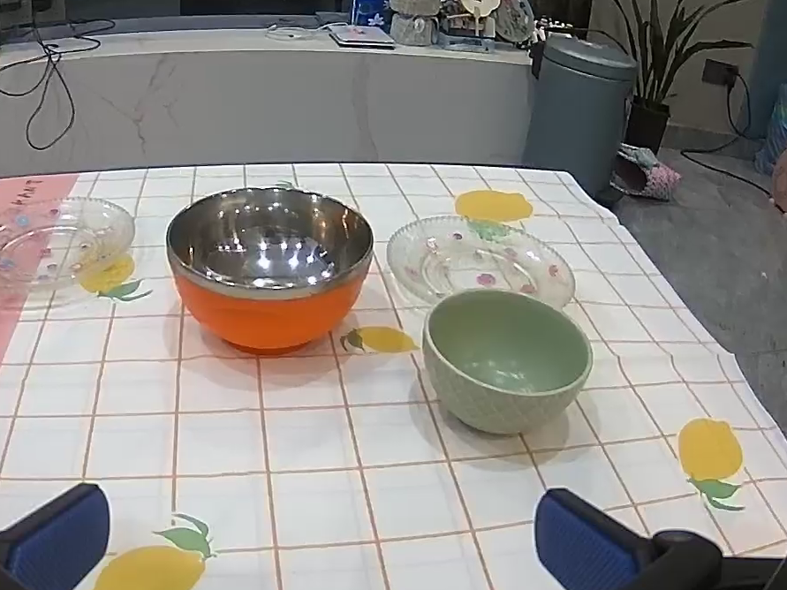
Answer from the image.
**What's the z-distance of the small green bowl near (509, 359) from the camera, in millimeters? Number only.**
403

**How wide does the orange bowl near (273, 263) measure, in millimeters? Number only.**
113

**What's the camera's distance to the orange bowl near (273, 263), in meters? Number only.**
0.435

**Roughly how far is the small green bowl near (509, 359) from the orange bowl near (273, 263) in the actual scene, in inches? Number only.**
6.5

